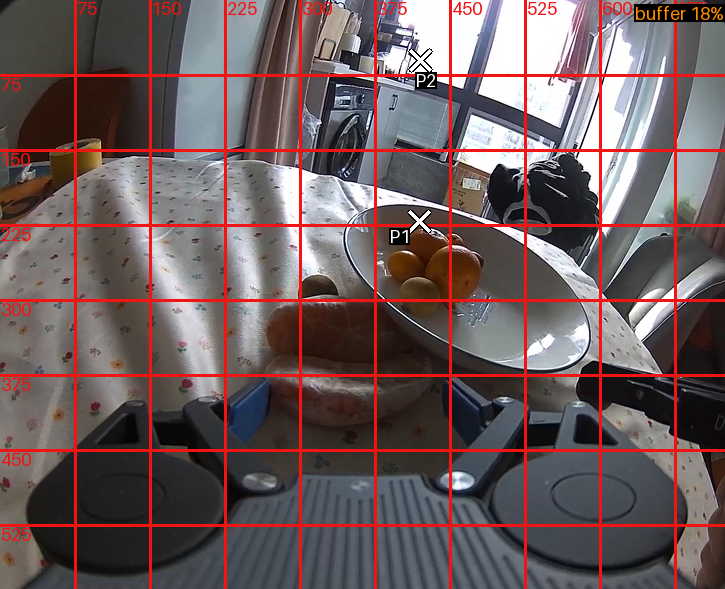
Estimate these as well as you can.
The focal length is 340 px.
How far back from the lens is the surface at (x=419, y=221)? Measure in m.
0.309
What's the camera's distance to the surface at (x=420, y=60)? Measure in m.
2.204
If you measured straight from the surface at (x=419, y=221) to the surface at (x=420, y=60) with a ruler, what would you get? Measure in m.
2.725
